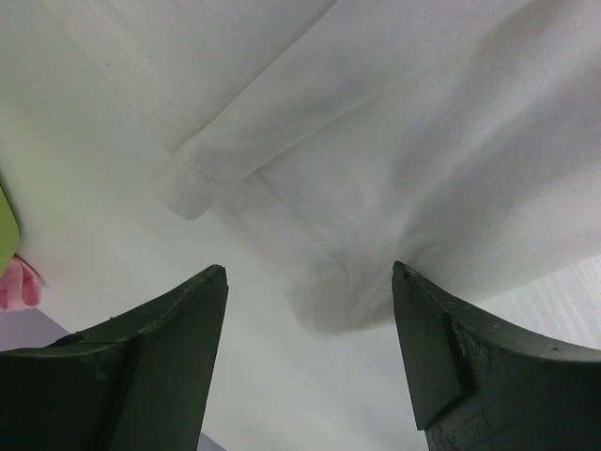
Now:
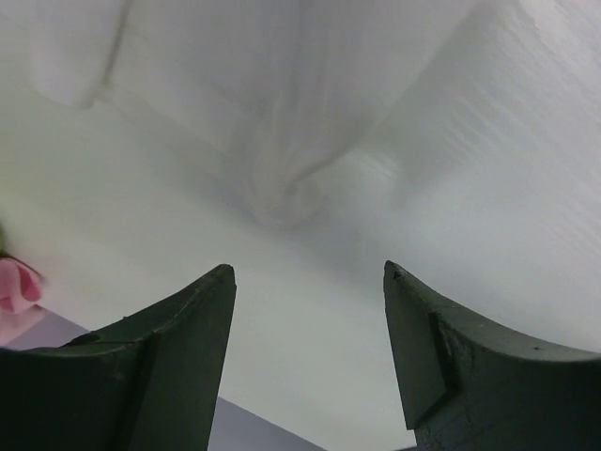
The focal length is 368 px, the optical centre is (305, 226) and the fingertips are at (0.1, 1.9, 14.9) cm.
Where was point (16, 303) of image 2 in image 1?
[12, 303]
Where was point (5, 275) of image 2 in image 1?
[8, 273]
